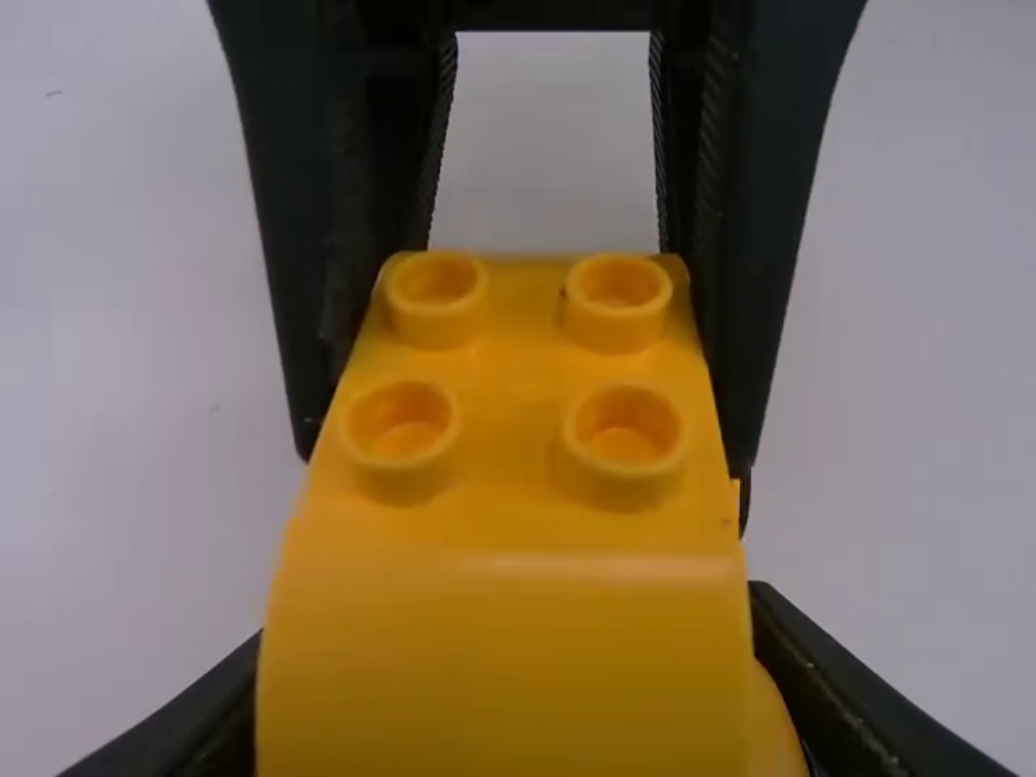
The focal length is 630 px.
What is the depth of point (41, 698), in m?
0.10
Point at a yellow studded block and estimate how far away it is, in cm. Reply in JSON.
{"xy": [512, 594], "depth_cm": 4.6}
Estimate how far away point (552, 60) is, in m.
0.22
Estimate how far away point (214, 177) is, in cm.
17.9
